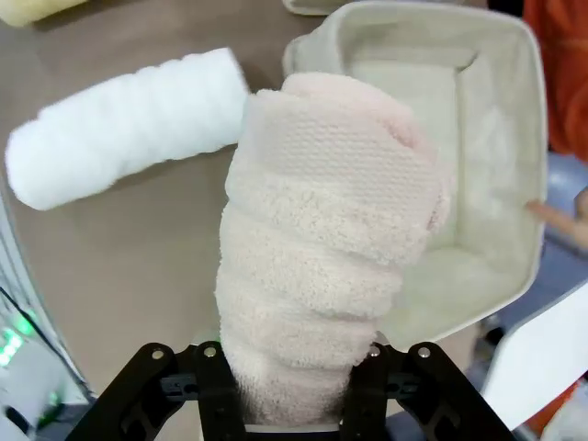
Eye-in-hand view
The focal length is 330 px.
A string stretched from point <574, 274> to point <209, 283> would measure 86 inches.
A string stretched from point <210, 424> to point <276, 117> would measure 3 inches.
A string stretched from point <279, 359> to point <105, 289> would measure 12 inches.
